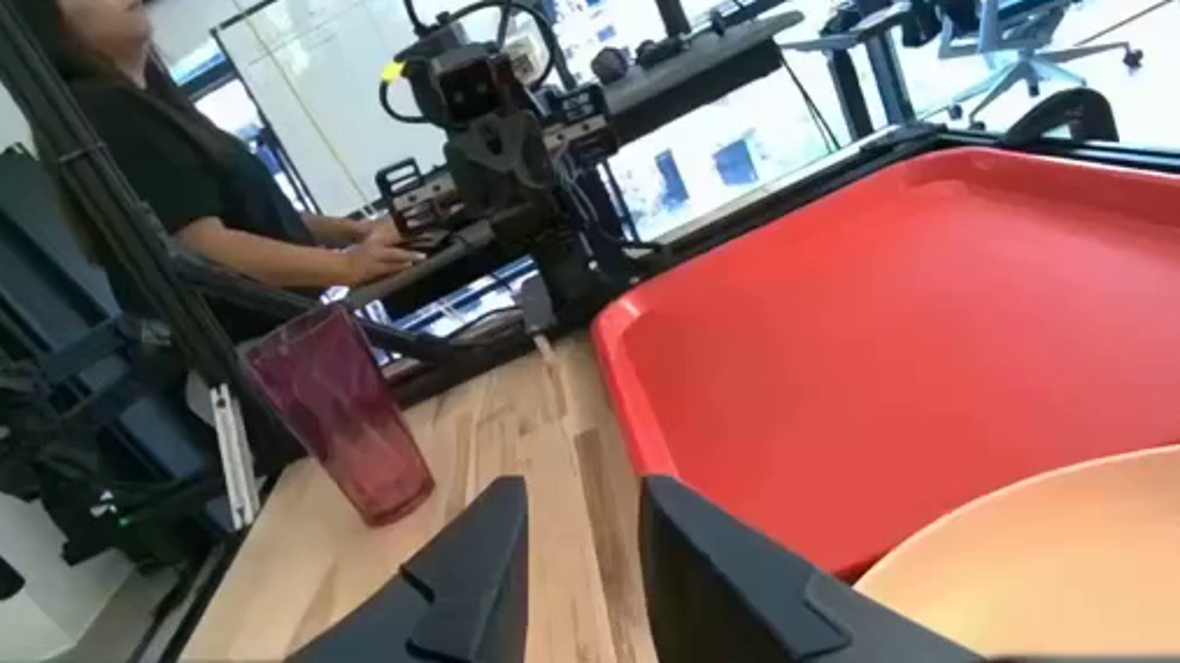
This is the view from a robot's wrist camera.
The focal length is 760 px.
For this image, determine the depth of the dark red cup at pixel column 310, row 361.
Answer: Depth: 52 centimeters.
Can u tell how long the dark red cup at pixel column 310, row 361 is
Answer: Approximately 17 centimeters.
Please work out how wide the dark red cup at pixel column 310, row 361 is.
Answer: I'd estimate 7 centimeters.
